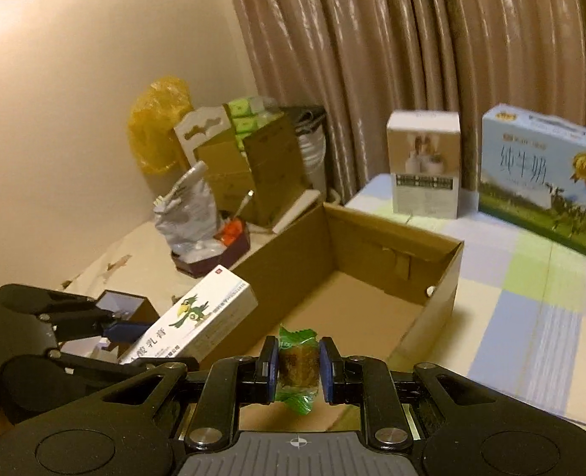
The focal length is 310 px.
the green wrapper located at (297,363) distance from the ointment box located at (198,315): 129 mm.
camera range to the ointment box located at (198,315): 222 mm.
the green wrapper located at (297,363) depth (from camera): 116 mm.
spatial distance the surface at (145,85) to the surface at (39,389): 1700 mm.
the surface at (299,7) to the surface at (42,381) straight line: 1765 mm.
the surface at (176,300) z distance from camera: 1000 mm.
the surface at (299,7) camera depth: 1327 mm.
